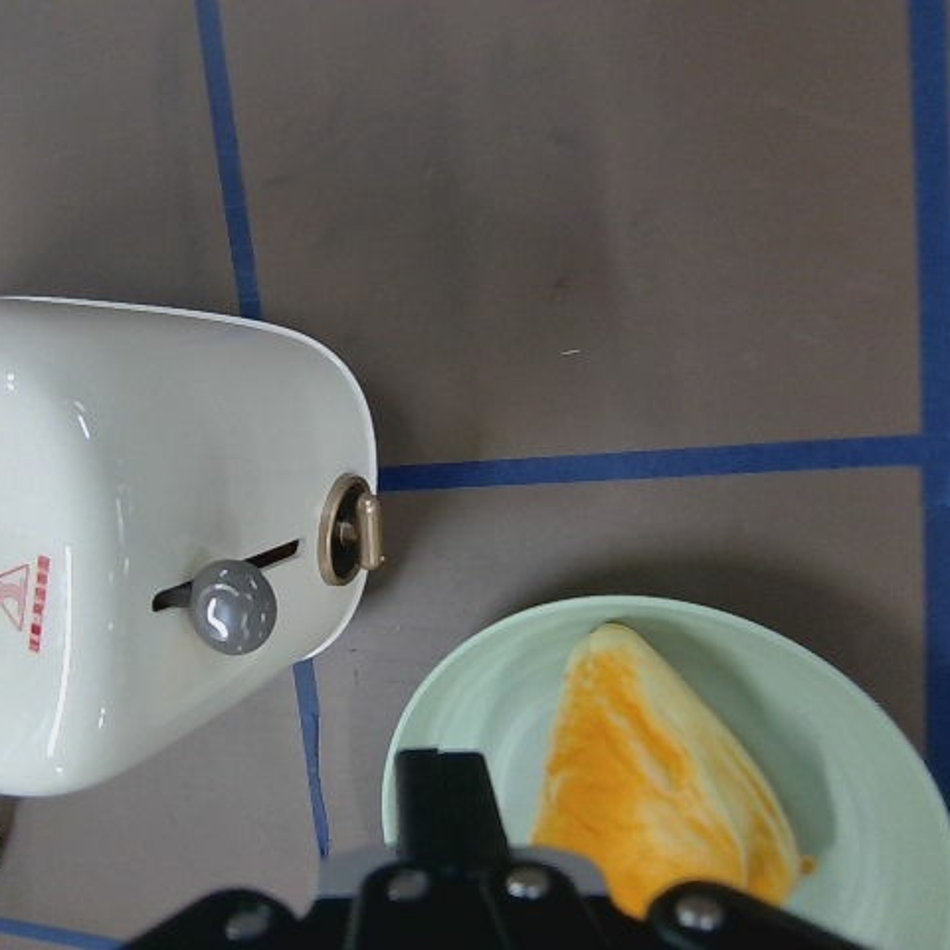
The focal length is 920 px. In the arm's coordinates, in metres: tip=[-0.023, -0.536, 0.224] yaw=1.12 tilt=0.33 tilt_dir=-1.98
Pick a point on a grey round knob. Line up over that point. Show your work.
Grey round knob: at (234, 598)
Spot straight below the gripper: (580, 555)
Gap right in the image ≈ -0.070 m
Gap up in the image ≈ 0.017 m (as if seen from straight overhead; perspective puts the point's pixel below the landing spot)
Image right, in the arm's axes = (cos(yaw), sin(yaw)) = (cos(1.12), sin(1.12)) = (0.436, 0.900)
Image up, in the arm's axes = (-sin(yaw), cos(yaw)) = (-0.900, 0.436)
Move = gap right × image right + gap up × image up = -0.070 × (0.436, 0.900) + 0.017 × (-0.900, 0.436) = (-0.046, -0.056) m
New position = tip + move = (-0.023, -0.536) + (-0.046, -0.056) = (-0.069, -0.592) m
Length of the move = √((-0.046)² + (-0.056)²) = 0.072 m
Lined up already (within 0.02 m)? 0.072 ≥ 0.02, so no
